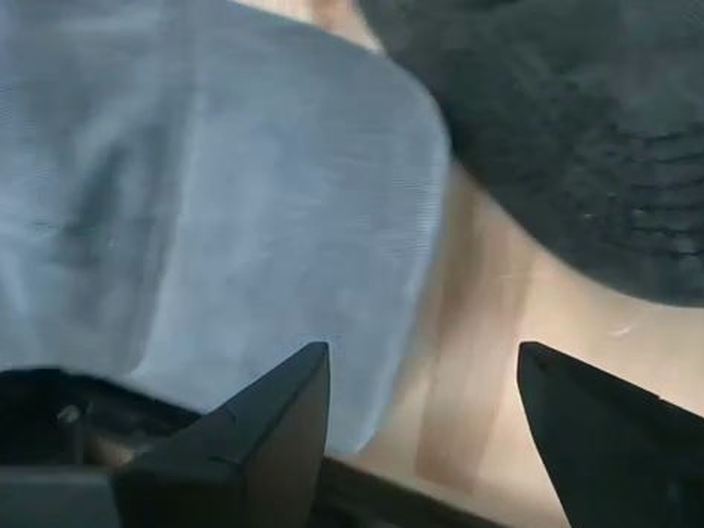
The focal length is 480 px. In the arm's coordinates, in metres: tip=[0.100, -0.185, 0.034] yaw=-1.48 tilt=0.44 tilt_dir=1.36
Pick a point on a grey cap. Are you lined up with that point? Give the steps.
Grey cap: pixel (161, 208)
Spot straight below the gripper: (469, 300)
Offset right in the image ≈ -0.068 m
Offset up in the image ≈ 0.031 m
Image right, in the arm's axes = (cos(yaw), sin(yaw)) = (cos(-1.48), sin(-1.48)) = (0.091, -0.996)
Image up, in the arm's axes = (-sin(yaw), cos(yaw)) = (0.996, 0.091)
Move = offset right * image right + offset up * image up = -0.068 * (0.091, -0.996) + 0.031 * (0.996, 0.091) = (0.025, 0.071) m
New position = tip + move = (0.100, -0.185) + (0.025, 0.071) = (0.125, -0.114) m
Length of the move = sqrt(0.025^2 + 0.071^2) = 0.075 m
Lined up (within 0.02 m)? 0.075 >= 0.02, so no
